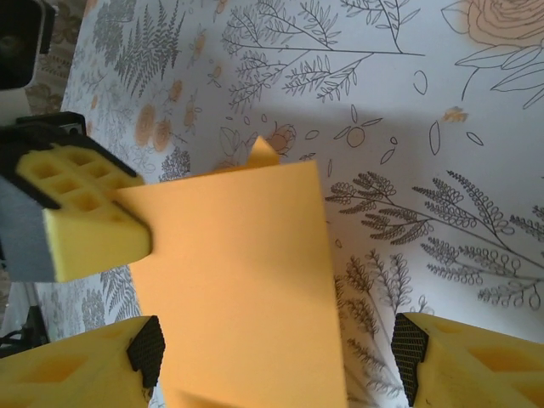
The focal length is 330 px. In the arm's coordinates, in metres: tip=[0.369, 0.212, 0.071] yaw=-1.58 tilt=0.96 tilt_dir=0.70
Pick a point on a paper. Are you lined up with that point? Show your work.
Paper: pixel (235, 280)
Going straight down, the gripper lands at: (374, 314)
Gap right in the image ≈ -0.036 m
Gap up in the image ≈ 0.015 m
Image right, in the arm's axes = (cos(yaw), sin(yaw)) = (cos(-1.58), sin(-1.58)) = (-0.009, -1.000)
Image up, in the arm's axes = (-sin(yaw), cos(yaw)) = (1.000, -0.009)
Move = gap right × image right + gap up × image up = -0.036 × (-0.009, -1.000) + 0.015 × (1.000, -0.009) = (0.015, 0.036) m
Target = tip + move = (0.369, 0.212) + (0.015, 0.036) = (0.384, 0.248) m
Distance to move = √(0.015² + 0.036²) = 0.039 m
Lined up (within 0.02 m)? 0.039 ≥ 0.02, so no
